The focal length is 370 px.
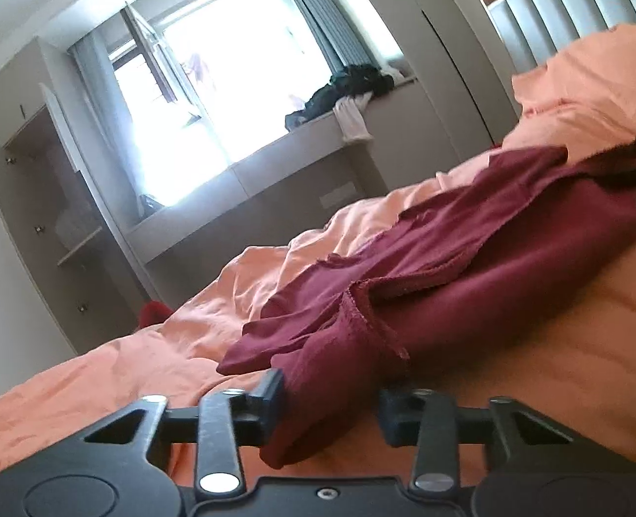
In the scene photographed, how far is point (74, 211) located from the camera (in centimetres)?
188.5

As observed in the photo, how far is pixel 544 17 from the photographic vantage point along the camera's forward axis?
3.353 feet

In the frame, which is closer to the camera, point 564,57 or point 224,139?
point 564,57

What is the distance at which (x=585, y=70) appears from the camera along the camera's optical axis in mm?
604

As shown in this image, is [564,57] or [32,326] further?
[32,326]

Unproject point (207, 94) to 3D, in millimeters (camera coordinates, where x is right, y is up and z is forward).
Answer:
(-841, 1267, 2522)

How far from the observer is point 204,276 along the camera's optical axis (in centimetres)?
237.2

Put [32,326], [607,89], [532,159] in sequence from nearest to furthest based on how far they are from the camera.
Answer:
[532,159] → [607,89] → [32,326]

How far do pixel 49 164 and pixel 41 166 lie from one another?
106 mm

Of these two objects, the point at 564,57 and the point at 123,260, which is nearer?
the point at 564,57

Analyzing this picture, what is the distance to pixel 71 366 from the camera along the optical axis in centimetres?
64.0

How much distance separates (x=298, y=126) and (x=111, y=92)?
51.82 inches

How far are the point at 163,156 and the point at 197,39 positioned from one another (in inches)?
40.52

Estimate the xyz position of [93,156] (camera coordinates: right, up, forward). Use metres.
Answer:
(-1.286, 0.607, 1.760)

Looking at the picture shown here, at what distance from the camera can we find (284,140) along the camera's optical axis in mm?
1821

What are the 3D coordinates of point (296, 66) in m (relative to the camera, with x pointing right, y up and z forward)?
(-0.167, 1.458, 2.503)

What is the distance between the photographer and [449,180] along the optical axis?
0.68 meters

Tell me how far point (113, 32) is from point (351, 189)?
213.7cm

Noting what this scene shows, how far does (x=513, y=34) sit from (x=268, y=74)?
1.81 m

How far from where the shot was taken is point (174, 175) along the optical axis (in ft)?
7.84

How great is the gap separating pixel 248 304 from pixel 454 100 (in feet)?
5.96

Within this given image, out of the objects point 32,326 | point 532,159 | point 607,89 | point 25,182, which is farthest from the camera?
point 25,182

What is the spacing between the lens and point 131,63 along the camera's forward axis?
216.6 cm
